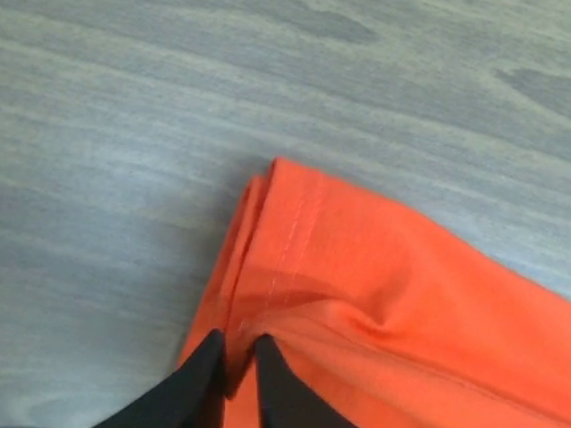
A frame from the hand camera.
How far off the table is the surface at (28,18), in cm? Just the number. 0.0
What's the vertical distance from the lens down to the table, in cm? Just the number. 19.0
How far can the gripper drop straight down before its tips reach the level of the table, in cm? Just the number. 4.4
